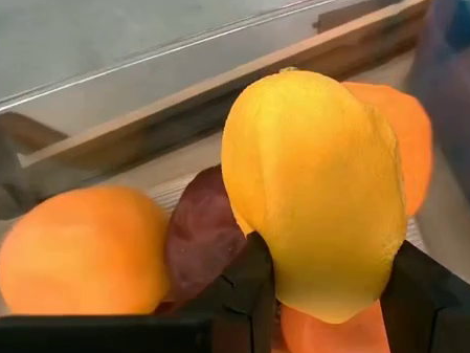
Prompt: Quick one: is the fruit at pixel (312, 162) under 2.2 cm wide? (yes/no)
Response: No.

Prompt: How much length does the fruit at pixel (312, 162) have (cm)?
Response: 7.3

